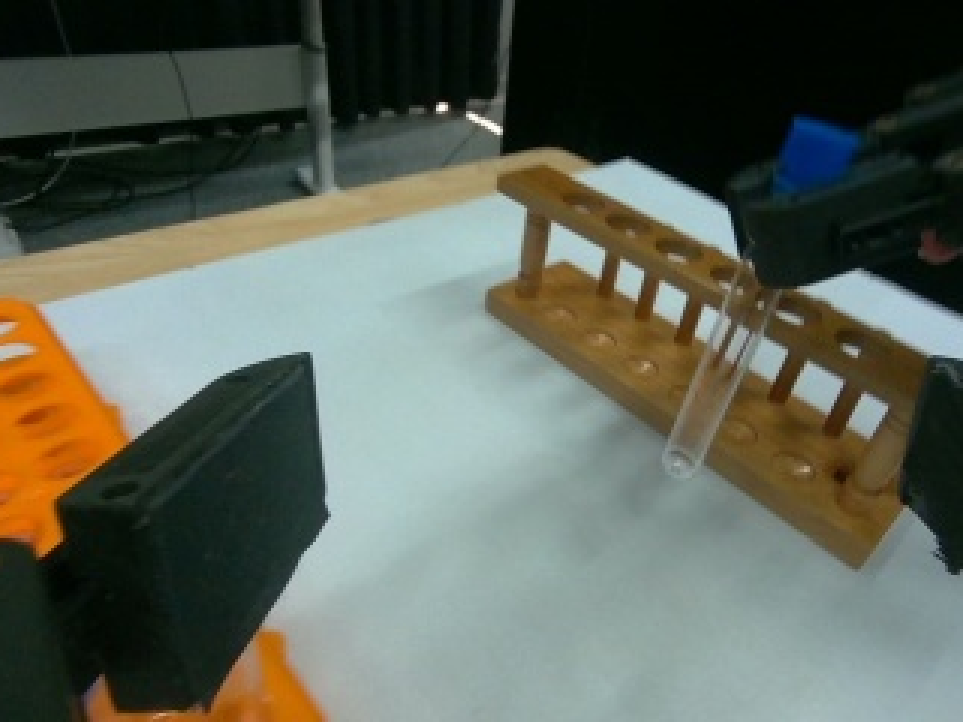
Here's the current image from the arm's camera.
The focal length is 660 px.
Q1. Exceeds 1.4 inches in width: the blue cap at (820, 148)? Return a boolean.
A1. false

Q2. Where along the depth axis is the blue cap at (820, 148), counting from the camera? A rough figure will do. Say it as you would aloud.
A2. six inches

Q3. nearer the camera? the test tube at (759, 305) or the wooden rack at (801, 461)
A3. the test tube

Q4. Could you tell me how far apart the blue cap at (820, 148) and the test tube at (759, 305) really are? A rough figure will do. Say it as you would aloud.
A4. two inches

